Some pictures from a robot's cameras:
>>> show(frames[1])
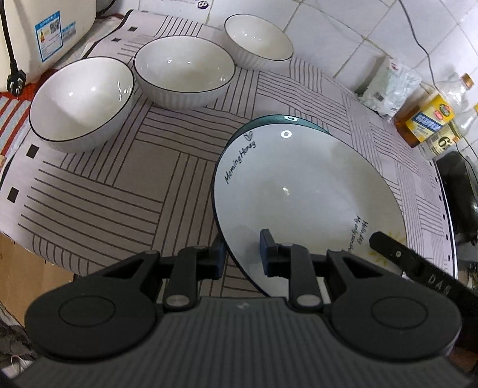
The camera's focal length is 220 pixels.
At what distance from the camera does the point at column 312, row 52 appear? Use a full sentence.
The point at column 312, row 52 has a depth from the camera of 38.9 centimetres.
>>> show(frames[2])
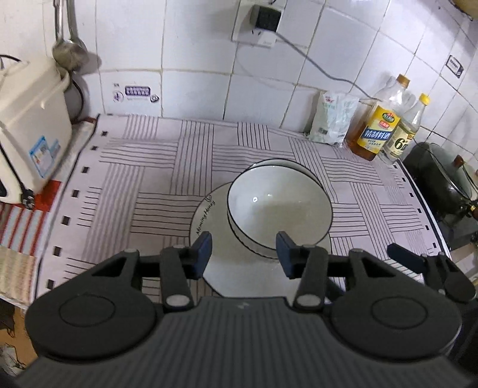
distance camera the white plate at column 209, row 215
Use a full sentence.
Measured from the camera, the white plate at column 209, row 215 is 31.5 centimetres away.
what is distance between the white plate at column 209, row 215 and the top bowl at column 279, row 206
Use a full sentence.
The vector from the white plate at column 209, row 215 to the top bowl at column 279, row 206 has a length of 10.4 centimetres.
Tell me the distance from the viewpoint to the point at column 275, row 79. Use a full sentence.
From the lens, the point at column 275, row 79 is about 45.7 centimetres away.
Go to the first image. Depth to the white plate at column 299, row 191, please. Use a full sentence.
The distance from the camera to the white plate at column 299, row 191 is 21.6 centimetres.
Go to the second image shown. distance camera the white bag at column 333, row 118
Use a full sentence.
The z-distance from the camera to the white bag at column 333, row 118 is 48.5 centimetres.
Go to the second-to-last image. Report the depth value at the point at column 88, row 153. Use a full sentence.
The range from the camera to the point at column 88, row 153 is 19.8 centimetres.
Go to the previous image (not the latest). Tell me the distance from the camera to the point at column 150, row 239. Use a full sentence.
Seen from the camera, the point at column 150, row 239 lies at a depth of 18.9 centimetres.
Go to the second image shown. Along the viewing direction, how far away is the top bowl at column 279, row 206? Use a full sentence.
The distance from the camera to the top bowl at column 279, row 206 comes out to 26.9 centimetres.
